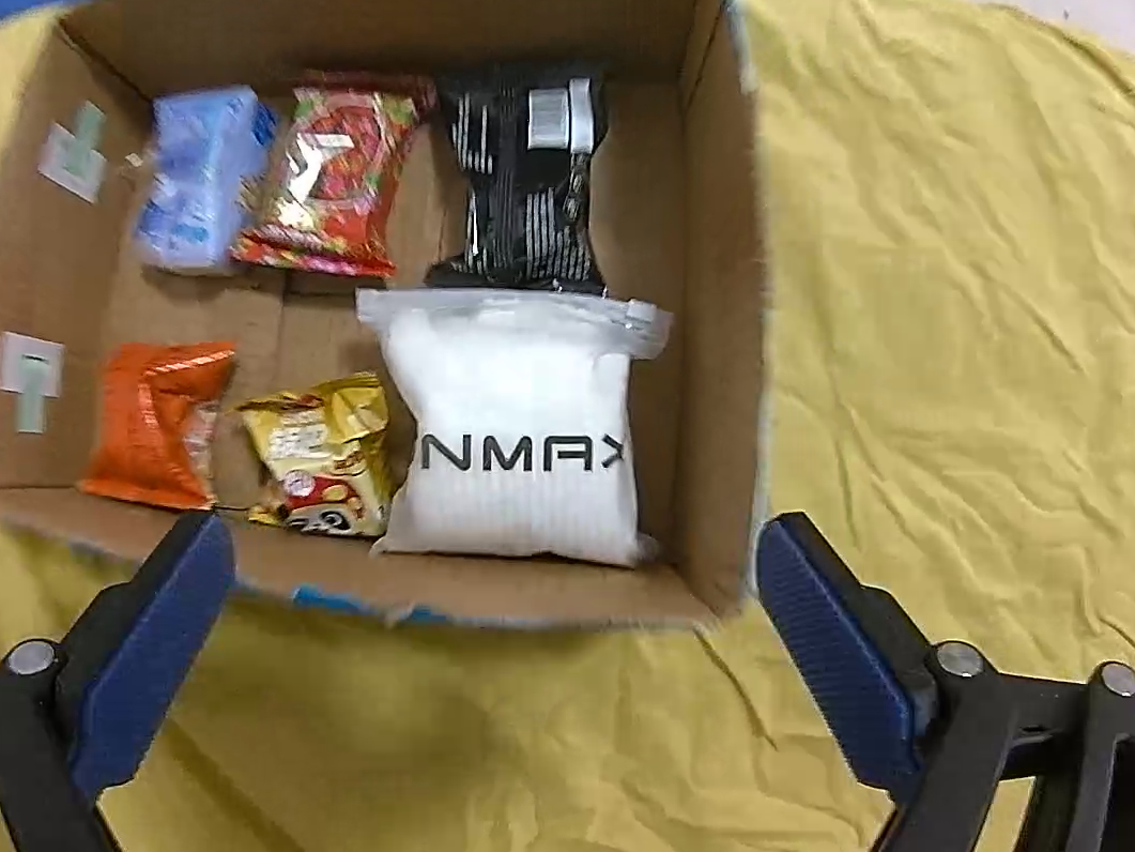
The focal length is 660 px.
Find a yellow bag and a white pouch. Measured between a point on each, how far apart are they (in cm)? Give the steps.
Yellow bag: at (322, 457), depth ≈ 24.7 cm
White pouch: at (515, 430), depth ≈ 22.7 cm
Difference in the image plane ≈ 7.6 cm
Depth difference = 24.7 - 22.7 = 2.0 cm
Straight-line distance = √(difference in the image plane² + depth difference²) = √(7.6² + 2.0²) = 7.9 cm
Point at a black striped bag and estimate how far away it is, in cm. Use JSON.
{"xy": [525, 189], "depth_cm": 27.5}
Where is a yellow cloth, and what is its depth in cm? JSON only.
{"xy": [1001, 291], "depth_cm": 26.9}
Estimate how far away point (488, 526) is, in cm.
22.2
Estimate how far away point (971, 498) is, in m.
0.248
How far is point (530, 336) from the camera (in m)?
0.240
